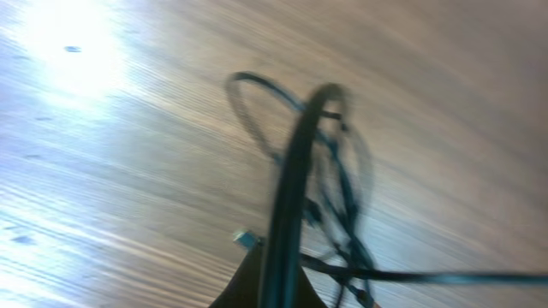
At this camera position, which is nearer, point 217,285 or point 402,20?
point 217,285

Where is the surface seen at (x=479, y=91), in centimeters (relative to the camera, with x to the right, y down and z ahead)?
(28.9, -8.9, 38.8)

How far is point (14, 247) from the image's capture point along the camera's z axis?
0.860 feet

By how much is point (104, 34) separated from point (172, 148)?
13.0cm

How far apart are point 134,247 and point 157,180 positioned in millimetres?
74

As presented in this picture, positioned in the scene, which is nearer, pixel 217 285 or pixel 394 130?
pixel 217 285

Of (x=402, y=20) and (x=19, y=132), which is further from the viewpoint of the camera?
(x=402, y=20)

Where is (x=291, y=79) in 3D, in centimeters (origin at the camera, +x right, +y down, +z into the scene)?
(2.0, -8.8, 32.2)

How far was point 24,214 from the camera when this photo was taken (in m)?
0.263

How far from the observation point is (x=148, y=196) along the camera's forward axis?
0.948ft

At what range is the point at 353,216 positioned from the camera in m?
0.347

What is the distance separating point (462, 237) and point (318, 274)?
22.2cm

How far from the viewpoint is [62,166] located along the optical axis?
269 mm

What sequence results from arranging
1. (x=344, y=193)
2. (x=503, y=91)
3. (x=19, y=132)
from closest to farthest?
(x=19, y=132), (x=344, y=193), (x=503, y=91)

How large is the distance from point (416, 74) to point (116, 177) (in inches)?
14.91

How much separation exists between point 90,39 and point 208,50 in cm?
11.4

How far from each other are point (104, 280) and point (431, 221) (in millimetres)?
400

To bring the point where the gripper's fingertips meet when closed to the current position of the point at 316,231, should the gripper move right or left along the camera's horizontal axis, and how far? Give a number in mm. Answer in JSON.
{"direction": "right", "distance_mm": 52}

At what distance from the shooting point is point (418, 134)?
0.365m

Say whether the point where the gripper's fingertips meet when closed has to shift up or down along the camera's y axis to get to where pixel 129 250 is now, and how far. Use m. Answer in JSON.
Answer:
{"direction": "down", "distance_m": 0.066}

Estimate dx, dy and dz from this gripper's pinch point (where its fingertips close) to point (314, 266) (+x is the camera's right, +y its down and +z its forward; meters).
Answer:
(0.050, 0.102, 0.241)

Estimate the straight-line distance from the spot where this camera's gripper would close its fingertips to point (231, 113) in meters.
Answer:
0.230

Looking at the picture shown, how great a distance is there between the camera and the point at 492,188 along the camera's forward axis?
1.310 ft

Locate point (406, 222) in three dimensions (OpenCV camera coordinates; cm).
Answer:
(17.4, 8.9, 36.6)

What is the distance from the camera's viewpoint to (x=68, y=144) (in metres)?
0.270

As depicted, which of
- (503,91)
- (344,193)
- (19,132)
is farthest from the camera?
(503,91)

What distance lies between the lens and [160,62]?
0.942 ft
